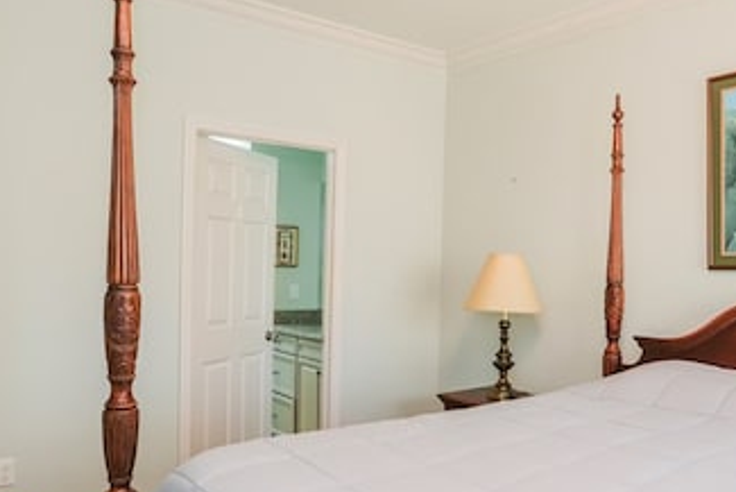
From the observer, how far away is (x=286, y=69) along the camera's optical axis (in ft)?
11.3

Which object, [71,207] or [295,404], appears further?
[295,404]

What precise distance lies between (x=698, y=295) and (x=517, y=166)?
1216mm

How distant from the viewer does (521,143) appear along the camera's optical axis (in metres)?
3.47

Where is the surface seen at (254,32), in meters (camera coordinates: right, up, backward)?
(-0.53, 1.02, -3.36)

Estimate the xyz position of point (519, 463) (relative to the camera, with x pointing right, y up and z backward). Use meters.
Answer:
(0.37, -0.52, -1.54)

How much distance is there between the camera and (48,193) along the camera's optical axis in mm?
2877

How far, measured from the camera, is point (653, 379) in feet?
7.48

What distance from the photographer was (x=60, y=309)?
289 cm

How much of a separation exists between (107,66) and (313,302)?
272 centimetres

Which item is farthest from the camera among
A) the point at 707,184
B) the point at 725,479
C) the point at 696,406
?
the point at 707,184

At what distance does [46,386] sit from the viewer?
2.86 m

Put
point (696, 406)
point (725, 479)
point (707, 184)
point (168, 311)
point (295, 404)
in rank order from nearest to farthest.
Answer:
point (725, 479) → point (696, 406) → point (707, 184) → point (168, 311) → point (295, 404)

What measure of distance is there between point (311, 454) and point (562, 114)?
229cm

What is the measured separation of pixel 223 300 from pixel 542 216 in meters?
1.67

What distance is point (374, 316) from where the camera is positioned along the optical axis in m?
3.74

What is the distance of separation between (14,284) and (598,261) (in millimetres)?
2479

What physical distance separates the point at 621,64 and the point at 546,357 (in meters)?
1.44

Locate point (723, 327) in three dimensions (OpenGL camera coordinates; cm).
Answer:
(137, -31, -241)

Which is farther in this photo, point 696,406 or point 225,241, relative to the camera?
point 225,241

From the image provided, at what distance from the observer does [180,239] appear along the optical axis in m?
3.16

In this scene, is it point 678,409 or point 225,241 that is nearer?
point 678,409

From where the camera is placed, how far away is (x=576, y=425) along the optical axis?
1920 mm
